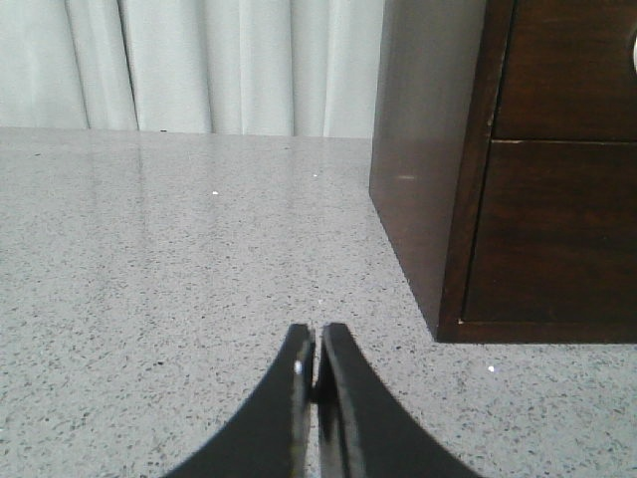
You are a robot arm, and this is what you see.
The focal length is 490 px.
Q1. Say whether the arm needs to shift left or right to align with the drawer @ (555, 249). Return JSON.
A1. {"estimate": "right"}

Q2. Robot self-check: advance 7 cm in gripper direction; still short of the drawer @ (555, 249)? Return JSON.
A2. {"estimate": true}

